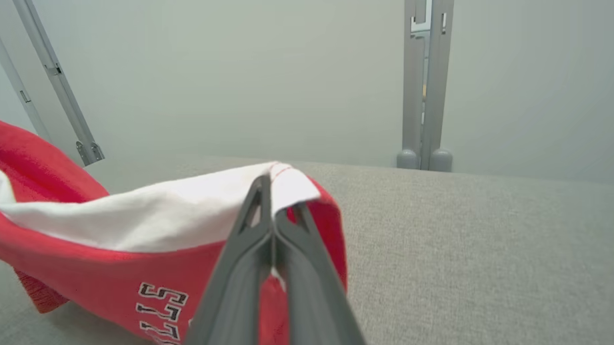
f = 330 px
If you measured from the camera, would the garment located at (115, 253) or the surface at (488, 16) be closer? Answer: the garment located at (115, 253)
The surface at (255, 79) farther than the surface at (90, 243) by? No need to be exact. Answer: 608 millimeters
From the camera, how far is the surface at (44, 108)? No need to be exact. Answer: 899 millimeters
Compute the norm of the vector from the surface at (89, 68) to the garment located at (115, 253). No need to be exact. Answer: 978 millimeters
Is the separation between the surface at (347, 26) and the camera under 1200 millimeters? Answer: yes
